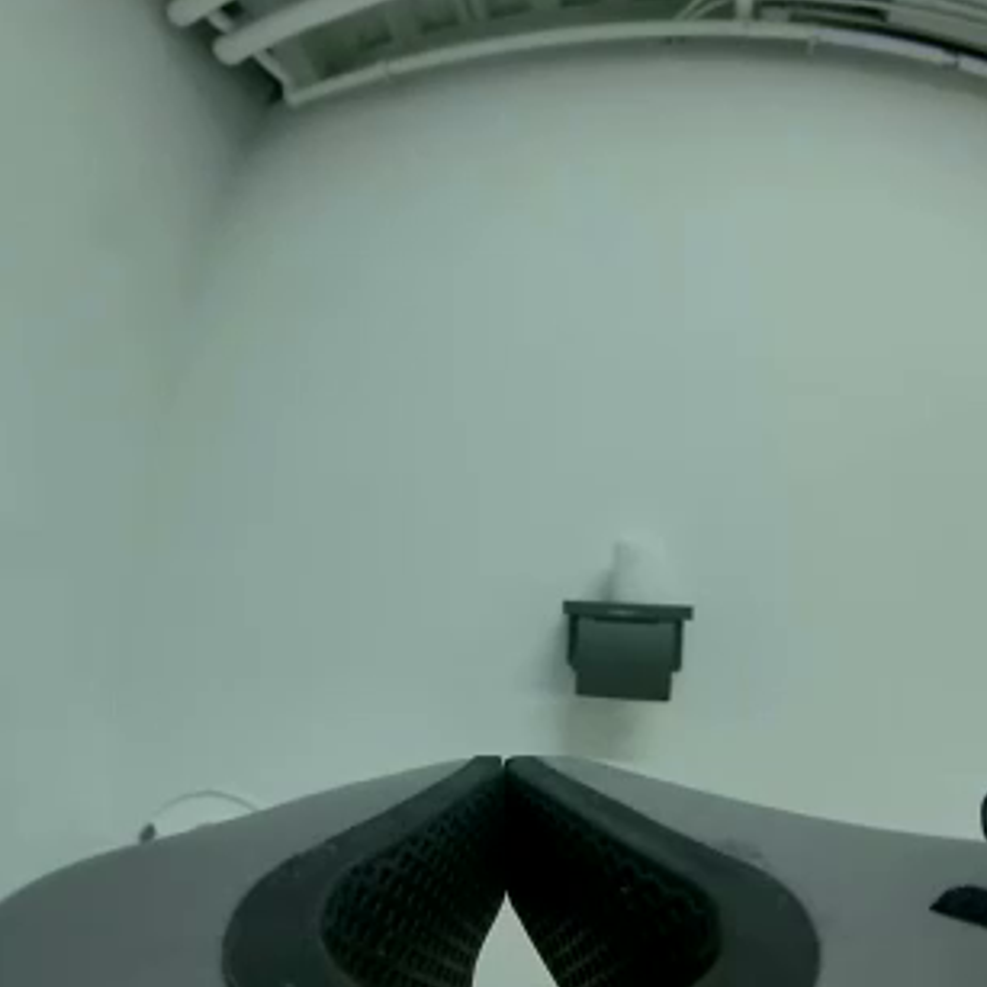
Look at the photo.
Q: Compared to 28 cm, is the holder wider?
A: No
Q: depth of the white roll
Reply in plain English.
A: From where the picture was taken, the white roll is about 68.0 cm away.
